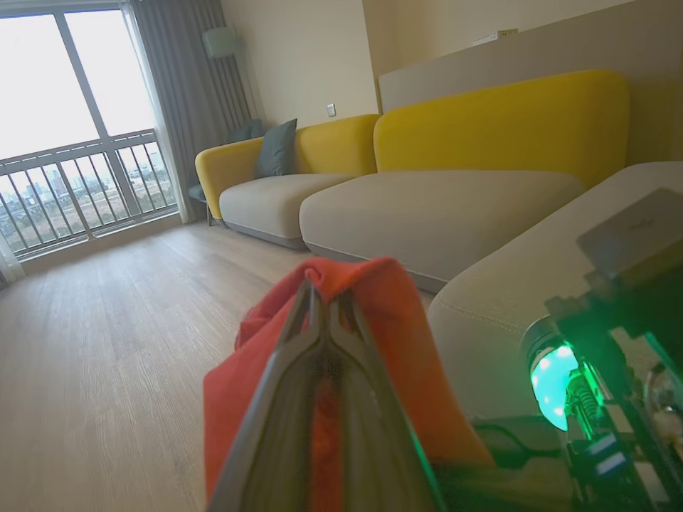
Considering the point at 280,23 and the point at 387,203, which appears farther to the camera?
the point at 280,23

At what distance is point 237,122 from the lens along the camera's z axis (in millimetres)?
3663

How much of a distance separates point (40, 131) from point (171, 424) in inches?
126.73

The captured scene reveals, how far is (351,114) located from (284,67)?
0.956 metres

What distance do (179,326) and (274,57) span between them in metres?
2.647

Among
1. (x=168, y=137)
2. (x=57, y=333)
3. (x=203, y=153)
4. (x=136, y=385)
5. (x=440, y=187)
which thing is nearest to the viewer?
(x=136, y=385)

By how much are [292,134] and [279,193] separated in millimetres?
820

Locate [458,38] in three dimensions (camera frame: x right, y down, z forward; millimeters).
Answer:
(702, -1315, 2048)

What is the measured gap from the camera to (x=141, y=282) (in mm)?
2113

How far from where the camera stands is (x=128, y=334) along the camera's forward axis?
4.959 feet

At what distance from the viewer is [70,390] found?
1.197m

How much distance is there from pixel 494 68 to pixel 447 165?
532mm

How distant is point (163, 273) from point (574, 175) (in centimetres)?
221.6

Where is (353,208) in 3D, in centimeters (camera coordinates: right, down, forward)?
(4.6, -20.1, 145.1)

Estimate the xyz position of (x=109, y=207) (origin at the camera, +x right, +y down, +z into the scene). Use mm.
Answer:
(-2257, -473, 3293)

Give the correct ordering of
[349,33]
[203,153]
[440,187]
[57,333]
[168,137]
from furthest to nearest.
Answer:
[168,137] > [203,153] > [349,33] > [57,333] > [440,187]

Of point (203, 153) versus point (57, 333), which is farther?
point (203, 153)

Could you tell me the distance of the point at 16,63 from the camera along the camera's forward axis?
104.48 inches

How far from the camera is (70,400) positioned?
115.3 centimetres

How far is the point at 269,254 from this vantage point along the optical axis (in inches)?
82.83

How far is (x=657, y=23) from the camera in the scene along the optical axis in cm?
115.4

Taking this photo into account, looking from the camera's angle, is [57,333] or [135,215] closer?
[57,333]

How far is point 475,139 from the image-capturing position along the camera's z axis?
1515mm
